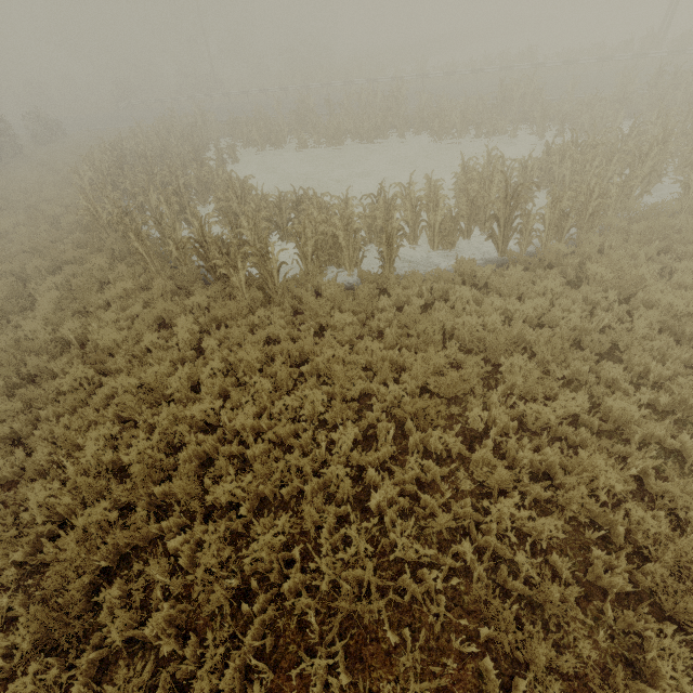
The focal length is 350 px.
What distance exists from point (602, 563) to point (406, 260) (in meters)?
7.86

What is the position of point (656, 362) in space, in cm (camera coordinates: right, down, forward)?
(546, 28, 609)

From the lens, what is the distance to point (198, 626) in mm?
4094

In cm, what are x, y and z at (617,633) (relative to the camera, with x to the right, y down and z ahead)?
(286, 303, 365)

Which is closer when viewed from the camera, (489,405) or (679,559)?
(679,559)

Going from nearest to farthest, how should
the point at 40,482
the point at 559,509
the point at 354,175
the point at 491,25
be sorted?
the point at 559,509 < the point at 40,482 < the point at 354,175 < the point at 491,25

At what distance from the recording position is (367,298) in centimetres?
754

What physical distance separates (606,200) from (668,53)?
983 inches

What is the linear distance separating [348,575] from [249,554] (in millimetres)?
1259

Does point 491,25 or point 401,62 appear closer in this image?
point 401,62

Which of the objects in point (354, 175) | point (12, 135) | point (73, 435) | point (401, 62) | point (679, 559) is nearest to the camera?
point (679, 559)

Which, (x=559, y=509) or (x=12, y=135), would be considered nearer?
(x=559, y=509)

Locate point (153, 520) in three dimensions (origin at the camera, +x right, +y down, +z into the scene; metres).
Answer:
(-2.72, 2.44, 4.87)

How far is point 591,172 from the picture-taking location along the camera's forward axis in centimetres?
977

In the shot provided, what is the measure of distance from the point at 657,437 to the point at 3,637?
347 inches

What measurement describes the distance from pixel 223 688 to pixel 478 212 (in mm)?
11305

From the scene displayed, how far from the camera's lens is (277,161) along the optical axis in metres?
19.9

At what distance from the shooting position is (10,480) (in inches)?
229

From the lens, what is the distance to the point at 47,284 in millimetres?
9578

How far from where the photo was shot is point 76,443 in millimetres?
5969

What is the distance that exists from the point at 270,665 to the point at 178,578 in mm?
1591

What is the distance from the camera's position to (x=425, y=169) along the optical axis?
16250mm
